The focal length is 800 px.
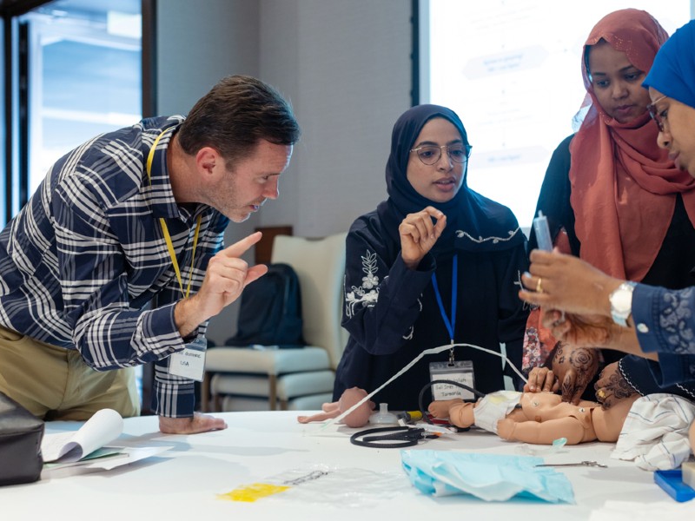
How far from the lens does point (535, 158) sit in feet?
12.5

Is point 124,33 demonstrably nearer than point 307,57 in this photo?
No

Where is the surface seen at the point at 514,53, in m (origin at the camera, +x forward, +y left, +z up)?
(3.94, -0.83, 1.03)

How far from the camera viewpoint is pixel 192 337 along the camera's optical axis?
1.61 meters

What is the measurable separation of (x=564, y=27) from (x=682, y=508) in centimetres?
309

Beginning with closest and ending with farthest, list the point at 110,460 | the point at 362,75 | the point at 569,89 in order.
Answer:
the point at 110,460
the point at 569,89
the point at 362,75

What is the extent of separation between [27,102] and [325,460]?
570 centimetres

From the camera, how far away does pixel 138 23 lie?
6633 mm

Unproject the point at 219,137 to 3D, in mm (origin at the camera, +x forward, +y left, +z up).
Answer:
(1833, 295, 283)

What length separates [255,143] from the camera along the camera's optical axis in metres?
1.86

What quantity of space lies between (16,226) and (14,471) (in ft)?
2.66

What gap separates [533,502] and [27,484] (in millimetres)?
808

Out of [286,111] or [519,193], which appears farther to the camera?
[519,193]

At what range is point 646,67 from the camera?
179 cm

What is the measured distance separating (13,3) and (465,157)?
5.21 metres

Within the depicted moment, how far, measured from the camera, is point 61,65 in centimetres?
664

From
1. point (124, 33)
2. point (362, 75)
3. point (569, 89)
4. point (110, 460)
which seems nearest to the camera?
point (110, 460)

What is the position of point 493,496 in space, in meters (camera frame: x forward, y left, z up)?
(1.14, -0.21, -0.34)

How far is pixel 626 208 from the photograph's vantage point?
1806 millimetres

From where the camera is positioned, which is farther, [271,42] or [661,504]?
[271,42]

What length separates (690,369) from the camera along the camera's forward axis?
1.29 metres

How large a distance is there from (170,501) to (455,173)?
124 centimetres

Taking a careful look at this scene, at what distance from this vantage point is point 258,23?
19.0ft
